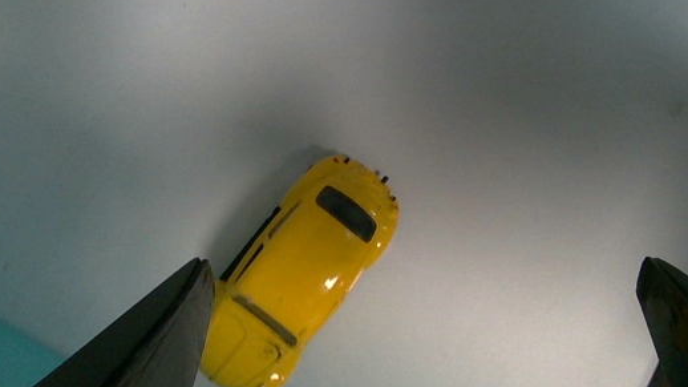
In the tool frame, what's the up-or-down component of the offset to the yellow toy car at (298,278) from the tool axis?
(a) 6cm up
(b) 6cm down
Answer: b
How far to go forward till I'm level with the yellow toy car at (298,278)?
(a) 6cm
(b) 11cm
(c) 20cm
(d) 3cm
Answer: a
